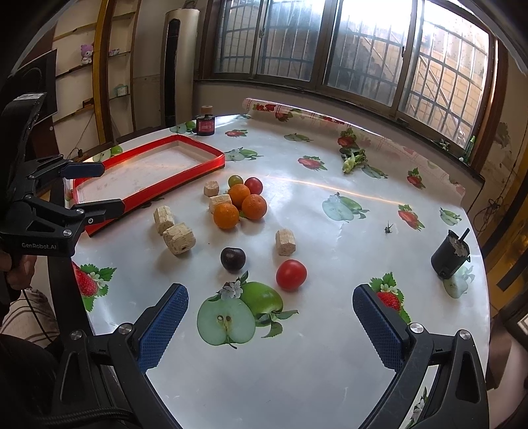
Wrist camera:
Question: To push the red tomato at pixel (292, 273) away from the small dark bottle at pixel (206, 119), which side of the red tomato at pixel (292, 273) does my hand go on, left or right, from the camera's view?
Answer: Left.

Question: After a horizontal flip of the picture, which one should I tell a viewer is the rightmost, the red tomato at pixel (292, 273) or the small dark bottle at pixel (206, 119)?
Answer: The small dark bottle.

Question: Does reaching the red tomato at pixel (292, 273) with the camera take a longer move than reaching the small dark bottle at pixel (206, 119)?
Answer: No.

